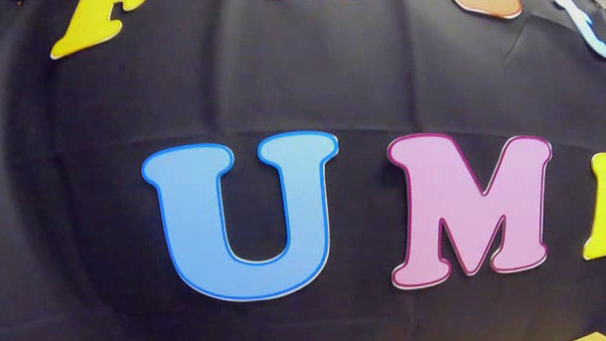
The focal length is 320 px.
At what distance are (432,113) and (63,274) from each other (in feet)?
2.706

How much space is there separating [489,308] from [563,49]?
73.1 centimetres

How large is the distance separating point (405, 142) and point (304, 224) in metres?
0.232

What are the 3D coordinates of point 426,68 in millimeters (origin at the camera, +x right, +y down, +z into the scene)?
(215, -221, 524)

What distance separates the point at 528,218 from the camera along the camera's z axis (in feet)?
1.652

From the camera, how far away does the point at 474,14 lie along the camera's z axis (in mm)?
533

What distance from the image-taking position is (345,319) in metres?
0.528

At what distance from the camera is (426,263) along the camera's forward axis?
0.517 meters

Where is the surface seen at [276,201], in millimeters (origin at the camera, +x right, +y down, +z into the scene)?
(-44, 57, 526)

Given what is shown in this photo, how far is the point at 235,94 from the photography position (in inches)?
20.99

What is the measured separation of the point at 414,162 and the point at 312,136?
178 mm

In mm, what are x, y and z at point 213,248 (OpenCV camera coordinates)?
(-160, 148, 525)

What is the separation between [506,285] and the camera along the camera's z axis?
51.3 centimetres

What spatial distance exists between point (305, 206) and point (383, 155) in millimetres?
163

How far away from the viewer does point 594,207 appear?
493 mm

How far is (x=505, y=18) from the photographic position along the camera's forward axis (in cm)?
53.4

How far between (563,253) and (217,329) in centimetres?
76.7

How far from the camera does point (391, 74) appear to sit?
1.723 ft
